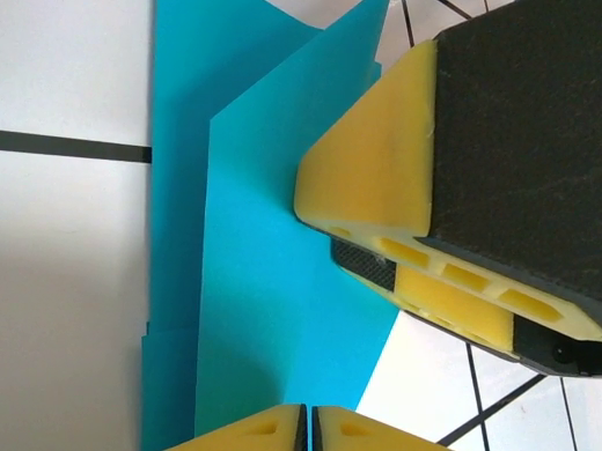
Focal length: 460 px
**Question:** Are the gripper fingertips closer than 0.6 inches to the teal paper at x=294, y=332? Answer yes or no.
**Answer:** no

